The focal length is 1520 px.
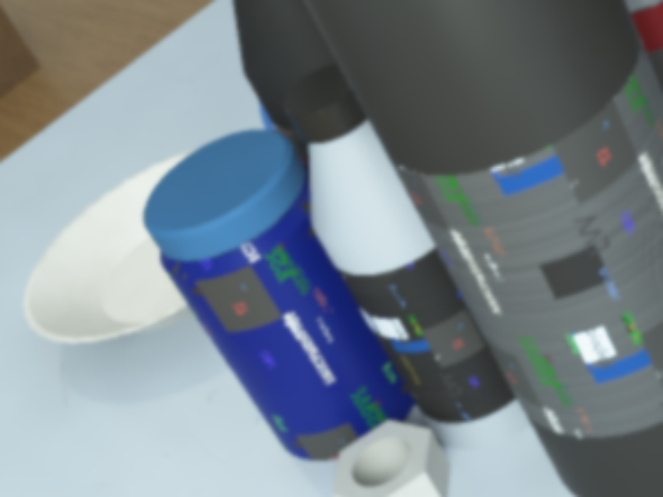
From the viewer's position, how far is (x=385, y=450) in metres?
0.592

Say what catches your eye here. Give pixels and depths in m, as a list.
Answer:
- bottle (398,270): 0.540 m

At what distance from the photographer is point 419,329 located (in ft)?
1.823

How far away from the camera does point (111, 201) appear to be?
2.782ft

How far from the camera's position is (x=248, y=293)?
56.8 centimetres

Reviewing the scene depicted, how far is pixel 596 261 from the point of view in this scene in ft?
1.514
